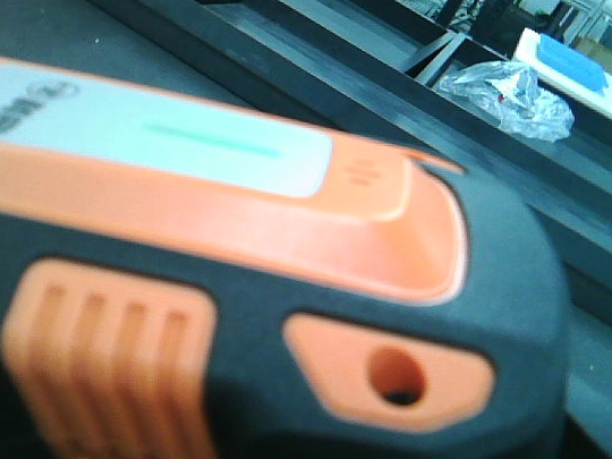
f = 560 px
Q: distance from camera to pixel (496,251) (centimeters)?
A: 7.0
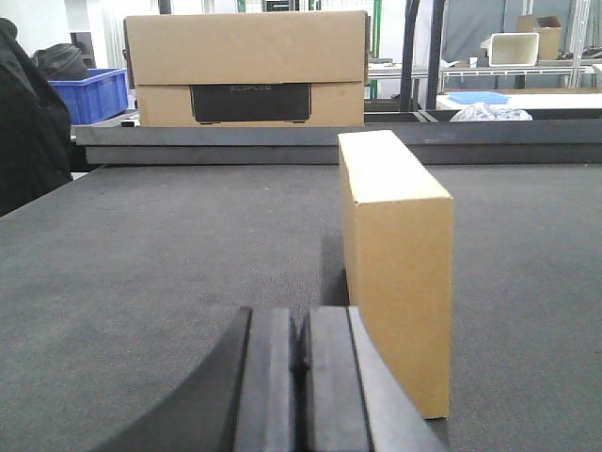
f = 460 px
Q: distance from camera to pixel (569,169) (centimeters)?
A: 86.1
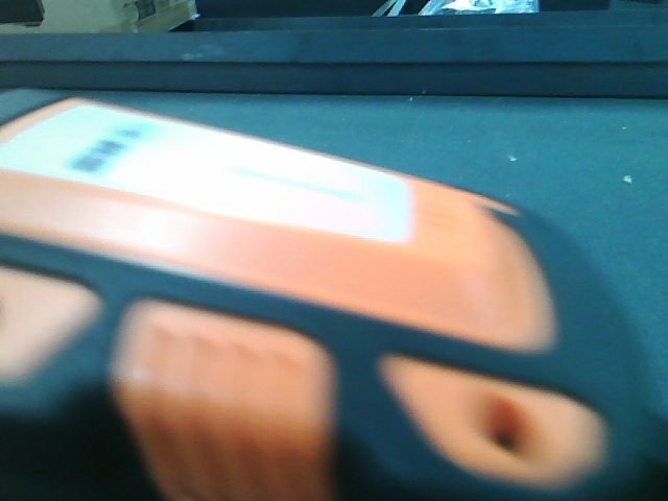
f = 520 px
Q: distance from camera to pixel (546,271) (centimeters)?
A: 8.3
